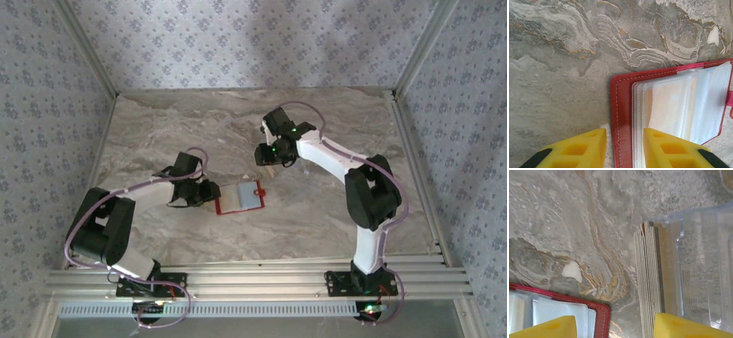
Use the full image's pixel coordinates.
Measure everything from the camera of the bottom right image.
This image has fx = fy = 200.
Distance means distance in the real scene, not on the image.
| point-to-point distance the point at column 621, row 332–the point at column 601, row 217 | 104mm. |
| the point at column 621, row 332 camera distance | 184mm. |
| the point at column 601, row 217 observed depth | 178mm. |
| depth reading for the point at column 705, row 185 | 156mm. |
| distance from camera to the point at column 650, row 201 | 167mm. |
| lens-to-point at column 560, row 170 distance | 183mm. |
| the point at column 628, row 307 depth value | 180mm. |
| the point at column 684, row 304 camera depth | 168mm. |
